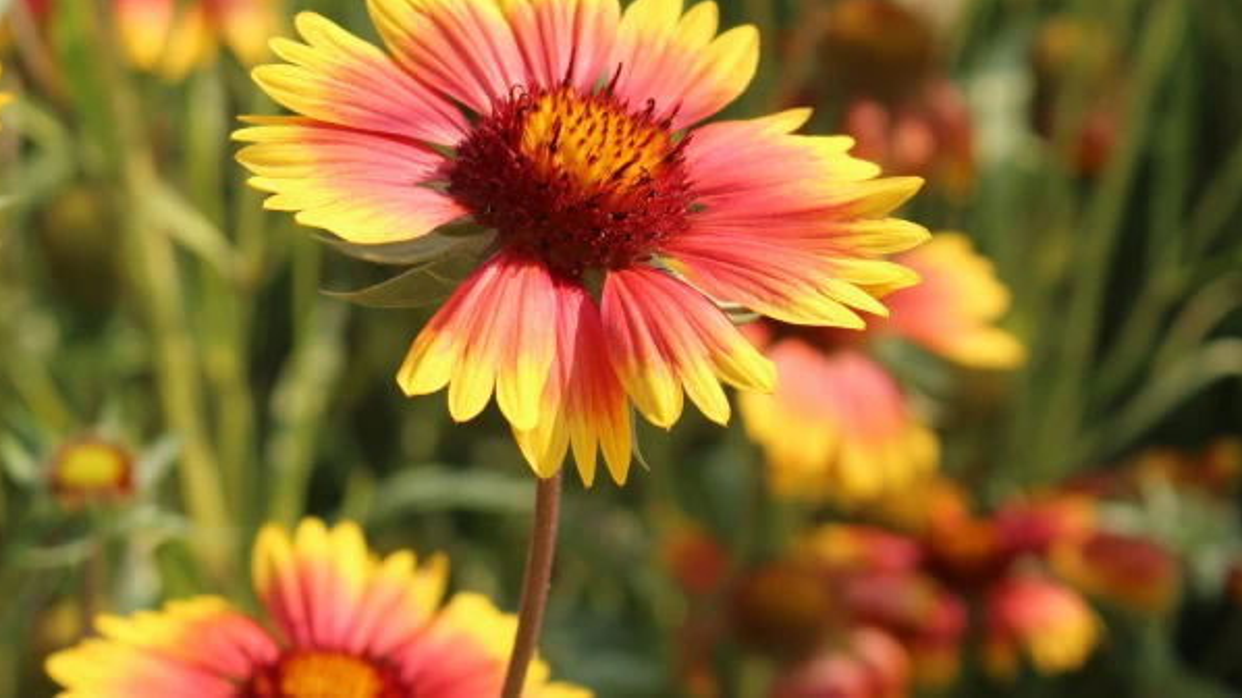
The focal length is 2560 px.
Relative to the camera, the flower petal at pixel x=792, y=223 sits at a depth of 9.3 inches.
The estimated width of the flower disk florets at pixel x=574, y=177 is 0.9 inches.
